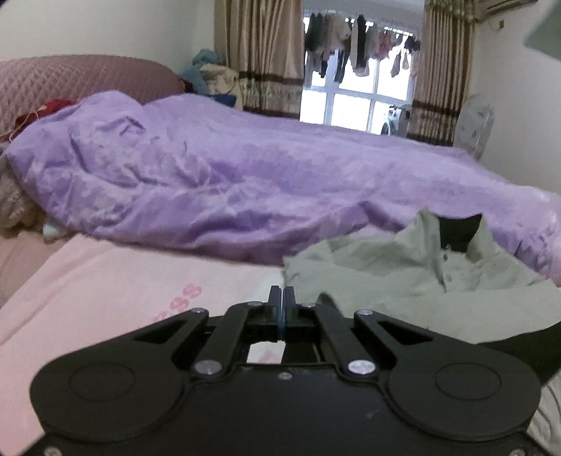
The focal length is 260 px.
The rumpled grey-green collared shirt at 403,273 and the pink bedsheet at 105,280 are 0.441 m apart.
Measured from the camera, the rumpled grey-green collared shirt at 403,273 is 0.354 m away.
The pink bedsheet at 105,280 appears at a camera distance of 0.314 m.
